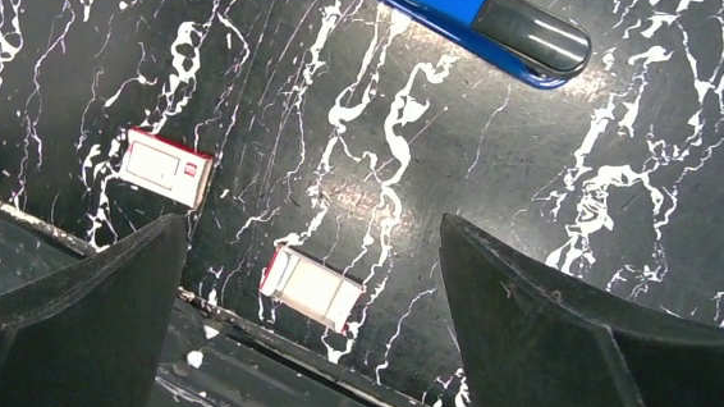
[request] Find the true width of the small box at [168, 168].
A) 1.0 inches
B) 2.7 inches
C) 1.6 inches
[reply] C
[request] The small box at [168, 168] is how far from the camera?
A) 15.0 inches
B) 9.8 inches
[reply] A
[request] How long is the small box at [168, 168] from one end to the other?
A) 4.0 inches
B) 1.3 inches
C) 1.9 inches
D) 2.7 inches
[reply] D
